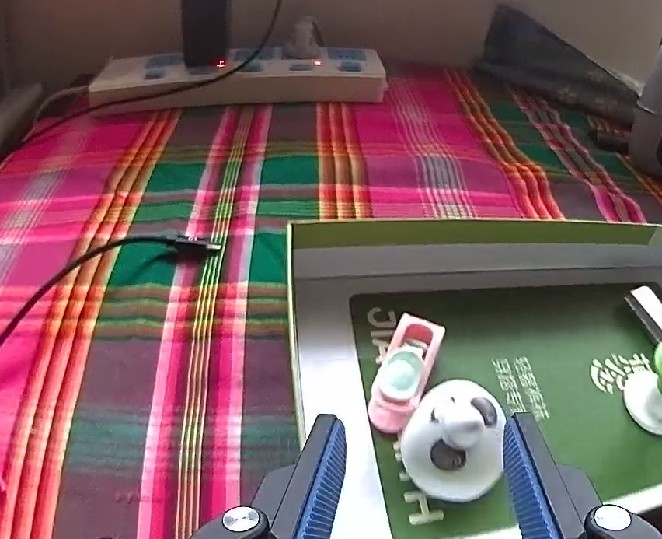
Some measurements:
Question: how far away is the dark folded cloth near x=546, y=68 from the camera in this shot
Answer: around 0.440m

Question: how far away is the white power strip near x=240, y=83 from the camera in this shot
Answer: around 0.370m

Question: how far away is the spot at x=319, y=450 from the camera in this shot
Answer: around 0.101m

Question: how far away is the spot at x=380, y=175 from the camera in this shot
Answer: around 0.301m

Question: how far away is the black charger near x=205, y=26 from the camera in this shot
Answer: around 0.355m

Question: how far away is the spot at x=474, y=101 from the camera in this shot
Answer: around 0.416m

